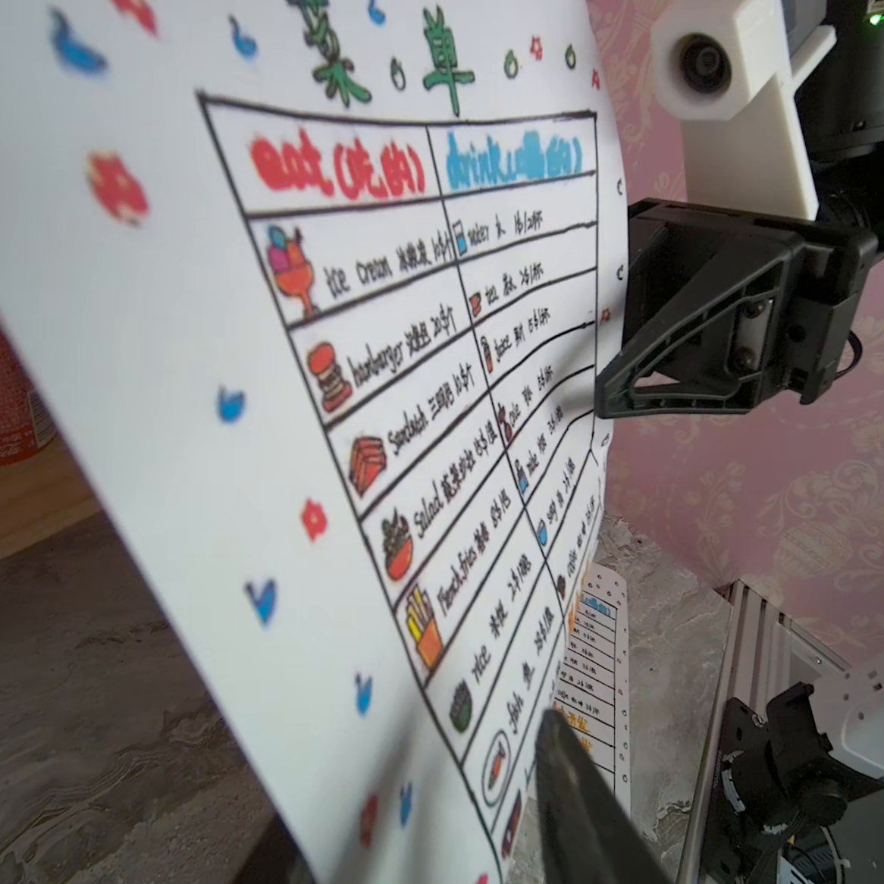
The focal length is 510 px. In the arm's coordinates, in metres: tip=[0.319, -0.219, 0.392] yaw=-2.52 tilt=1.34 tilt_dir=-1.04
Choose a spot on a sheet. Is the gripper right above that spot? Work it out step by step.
Sheet: pixel (285, 215)
Spot straight below the gripper: (441, 744)
Error right in the picture ≈ -0.048 m
Error up in the picture ≈ 0.032 m
Picture right, in the arm's axes = (cos(yaw), sin(yaw)) = (cos(-2.52), sin(-2.52)) = (-0.813, -0.582)
Picture up, in the arm's axes = (-sin(yaw), cos(yaw)) = (0.582, -0.813)
Move = error right × picture right + error up × picture up = -0.048 × (-0.813, -0.582) + 0.032 × (0.582, -0.813) = (0.058, 0.002) m
Target = tip + move = (0.319, -0.219) + (0.058, 0.002) = (0.377, -0.217) m
Length of the move = √(0.058² + 0.002²) = 0.058 m
Lined up (within 0.02 m)? 0.058 ≥ 0.02, so no
